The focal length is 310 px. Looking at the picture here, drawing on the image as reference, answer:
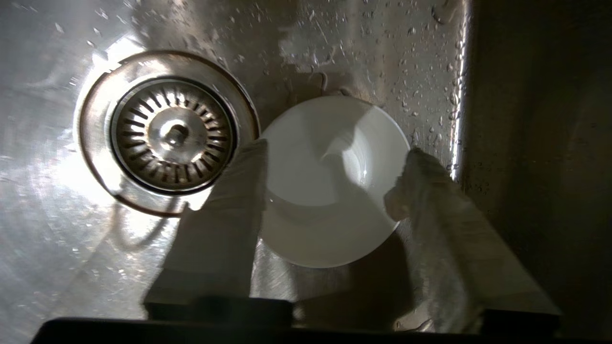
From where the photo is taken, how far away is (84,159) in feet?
0.73

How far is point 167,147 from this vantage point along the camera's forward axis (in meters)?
0.23

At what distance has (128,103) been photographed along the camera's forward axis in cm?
21.8

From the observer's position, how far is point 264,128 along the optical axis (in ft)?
0.79

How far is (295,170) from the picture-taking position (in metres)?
0.26

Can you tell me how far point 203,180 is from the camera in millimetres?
237

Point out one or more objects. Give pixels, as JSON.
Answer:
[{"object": "bowl", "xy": [329, 178]}]
